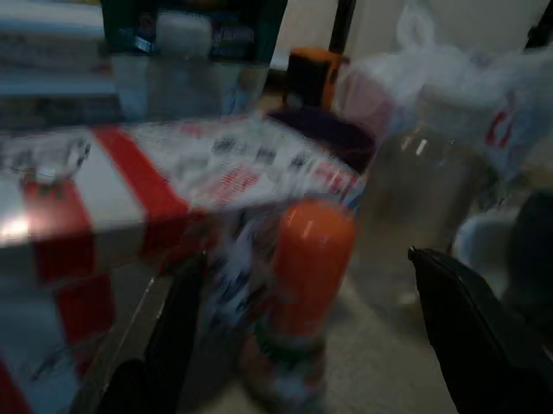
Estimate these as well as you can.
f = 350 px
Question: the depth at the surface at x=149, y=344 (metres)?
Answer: Roughly 0.066 metres.

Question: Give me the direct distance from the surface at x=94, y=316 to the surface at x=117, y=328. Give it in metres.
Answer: Around 0.086 metres.

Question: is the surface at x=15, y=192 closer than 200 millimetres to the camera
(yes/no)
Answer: Yes.

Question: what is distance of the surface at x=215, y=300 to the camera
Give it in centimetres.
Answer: Estimated at 19.2 centimetres.

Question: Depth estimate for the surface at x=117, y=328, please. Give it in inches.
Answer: 2.7 inches.

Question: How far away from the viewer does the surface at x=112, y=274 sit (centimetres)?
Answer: About 13.7 centimetres from the camera.

